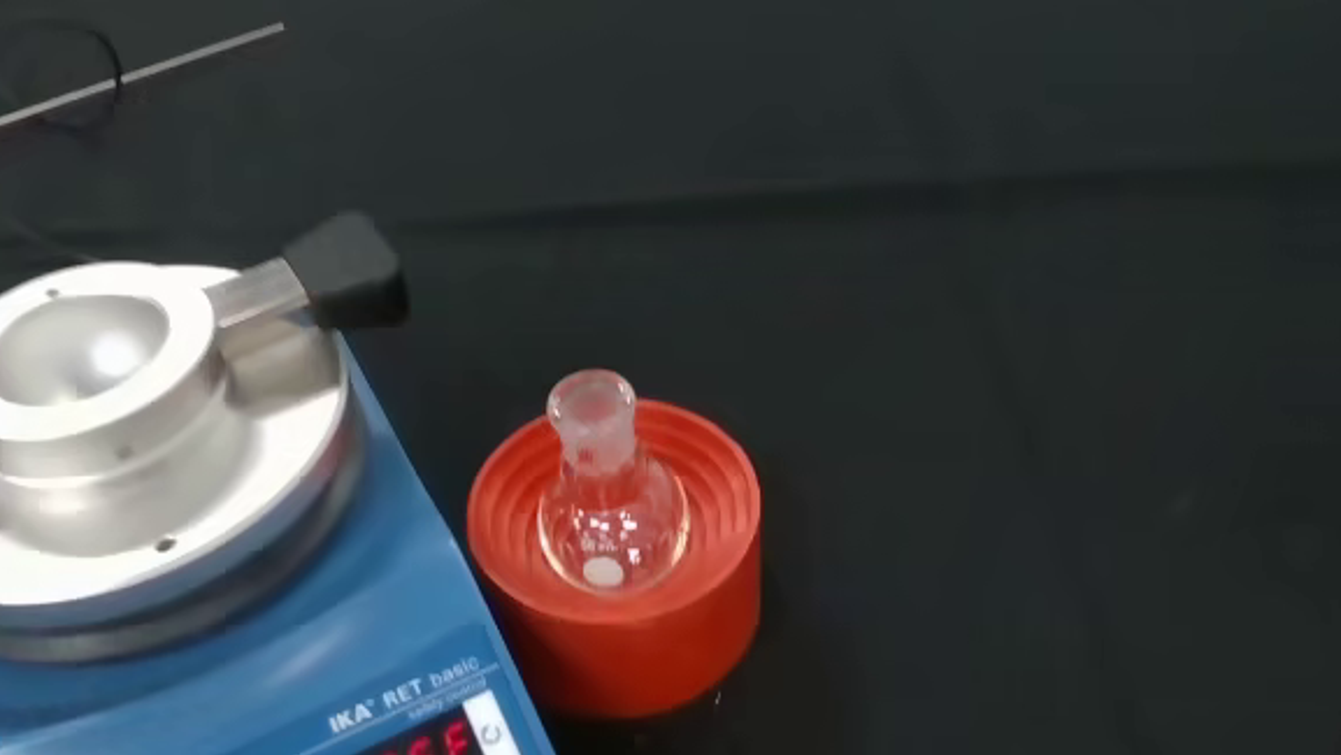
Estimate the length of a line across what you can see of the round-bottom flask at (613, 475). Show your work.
Physical size ≈ 6.9 cm
Endpoints: (613, 372), (613, 591)
Apparent size = 591 − 372 = 219 px
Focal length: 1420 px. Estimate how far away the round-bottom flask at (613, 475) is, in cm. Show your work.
Depth = focal length × physical size / apparent size = 1420 × 6.9 / 219 = 44.7 cm
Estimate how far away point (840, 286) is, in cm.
60.6
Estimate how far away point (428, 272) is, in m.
0.622
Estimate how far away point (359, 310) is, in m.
0.437
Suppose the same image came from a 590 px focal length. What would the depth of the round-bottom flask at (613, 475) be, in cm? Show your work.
Depth = focal length × physical size / apparent size = 590 × 6.9 / 219 = 18.6 cm
